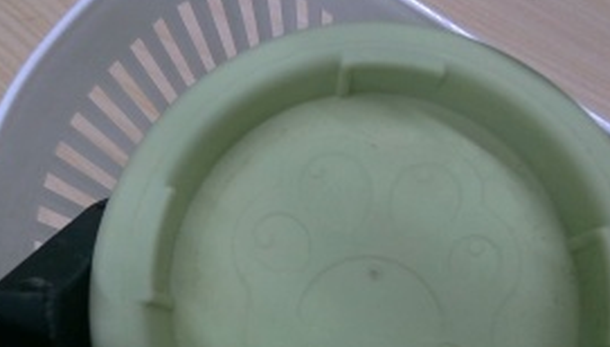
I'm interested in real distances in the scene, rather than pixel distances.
Question: Work out how far point (496, 59) is from point (7, 188). Answer in a sentence.
Answer: I'd say 0.097 m.

Question: What's the length of the vector from point (523, 307) to point (257, 217)? Tell me briefly.
Answer: Best guess: 0.042 m.

Question: Can the camera see the pale green round dish right now? Reply YES or NO.
Answer: YES

